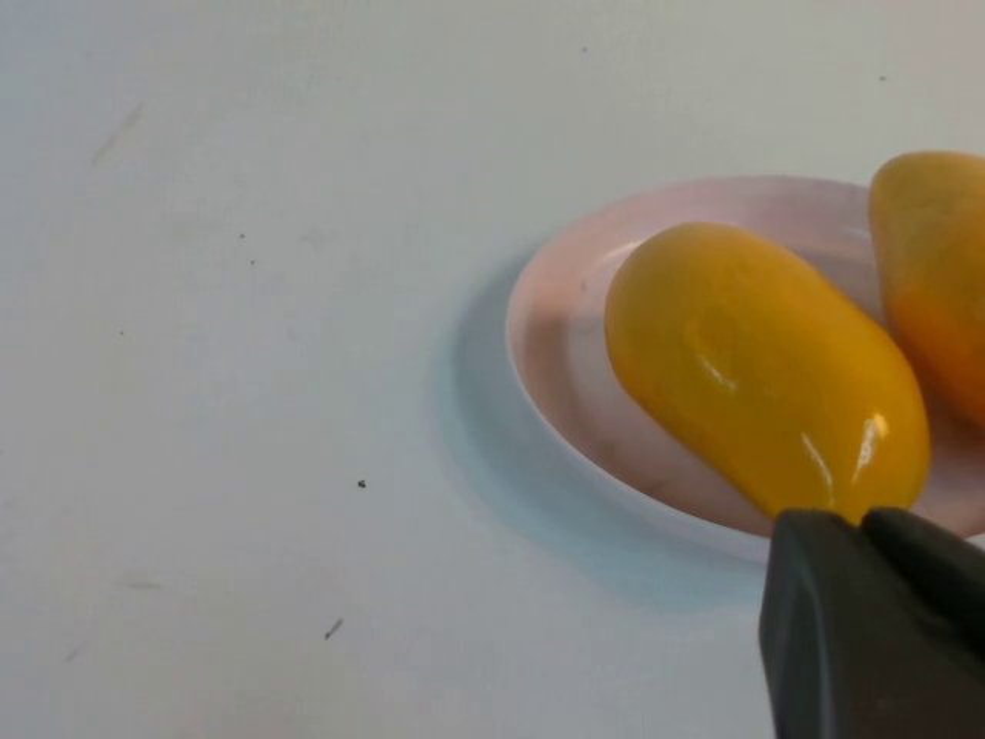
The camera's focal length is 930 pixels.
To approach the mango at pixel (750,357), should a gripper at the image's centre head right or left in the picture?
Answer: right
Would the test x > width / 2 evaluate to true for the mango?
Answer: yes
